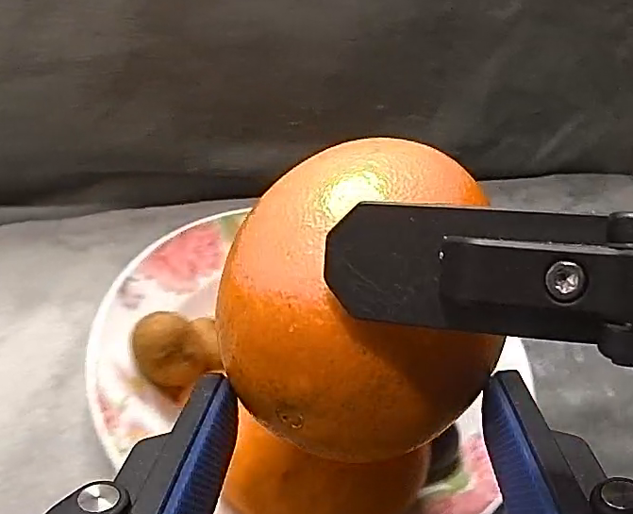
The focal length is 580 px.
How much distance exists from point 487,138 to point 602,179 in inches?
4.87

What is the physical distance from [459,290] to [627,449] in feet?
0.727

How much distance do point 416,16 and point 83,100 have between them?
18.5 cm

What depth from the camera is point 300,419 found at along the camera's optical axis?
0.105 m

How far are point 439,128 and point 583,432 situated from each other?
21.1 centimetres

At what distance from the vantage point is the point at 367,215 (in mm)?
89

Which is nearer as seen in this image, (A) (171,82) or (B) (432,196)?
(B) (432,196)

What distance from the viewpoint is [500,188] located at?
390mm

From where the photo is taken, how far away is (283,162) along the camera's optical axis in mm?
341

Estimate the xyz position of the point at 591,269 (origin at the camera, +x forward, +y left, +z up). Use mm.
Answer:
(64, -33, -2)

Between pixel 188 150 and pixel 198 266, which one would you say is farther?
pixel 188 150

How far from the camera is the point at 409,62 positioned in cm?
32.2

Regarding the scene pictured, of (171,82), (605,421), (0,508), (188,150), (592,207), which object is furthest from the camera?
(592,207)

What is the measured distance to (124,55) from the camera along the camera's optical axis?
0.257m

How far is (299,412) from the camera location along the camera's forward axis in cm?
10.5

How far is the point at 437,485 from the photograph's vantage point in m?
0.201

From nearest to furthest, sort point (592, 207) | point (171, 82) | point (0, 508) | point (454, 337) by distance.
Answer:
point (454, 337) < point (0, 508) < point (171, 82) < point (592, 207)

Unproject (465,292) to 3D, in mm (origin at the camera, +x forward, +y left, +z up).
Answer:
(76, -20, -5)

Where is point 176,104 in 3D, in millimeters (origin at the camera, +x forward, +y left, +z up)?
(287, 73, 78)

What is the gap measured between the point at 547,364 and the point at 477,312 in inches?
8.77

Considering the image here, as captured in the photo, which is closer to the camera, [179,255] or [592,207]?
[179,255]

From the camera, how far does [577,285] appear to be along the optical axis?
65mm

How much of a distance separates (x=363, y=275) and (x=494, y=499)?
13.8 cm
